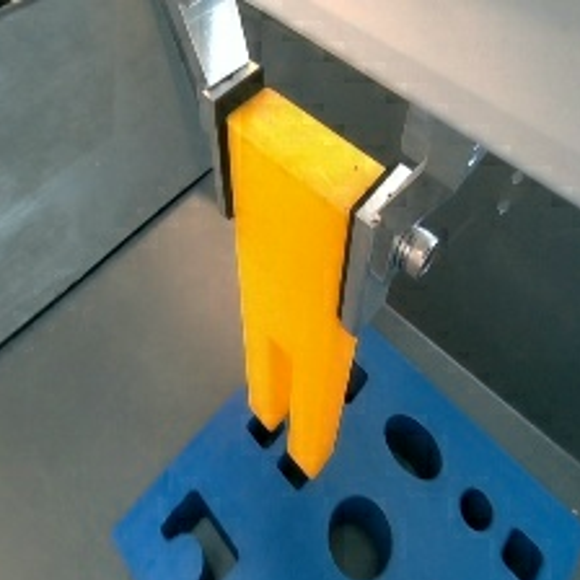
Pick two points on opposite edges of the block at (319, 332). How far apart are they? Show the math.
True size ≈ 14.3 cm
Edge pixels: (302, 109), (329, 458)
Size in the image = sqrt((329 - 302)^2 + (458 - 109)^2) = 350 px
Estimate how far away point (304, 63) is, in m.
0.41
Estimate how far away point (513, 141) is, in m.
0.07
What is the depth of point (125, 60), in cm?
47.9
